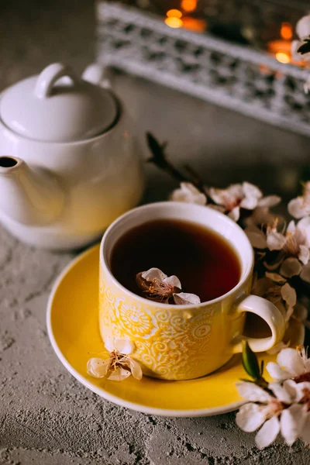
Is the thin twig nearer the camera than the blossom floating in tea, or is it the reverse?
blossom floating in tea
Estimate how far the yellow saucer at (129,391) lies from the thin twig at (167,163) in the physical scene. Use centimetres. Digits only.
18
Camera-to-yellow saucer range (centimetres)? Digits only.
43
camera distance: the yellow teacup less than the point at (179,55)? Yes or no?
Yes
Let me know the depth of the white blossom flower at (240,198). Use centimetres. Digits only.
51
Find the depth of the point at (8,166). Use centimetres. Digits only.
47
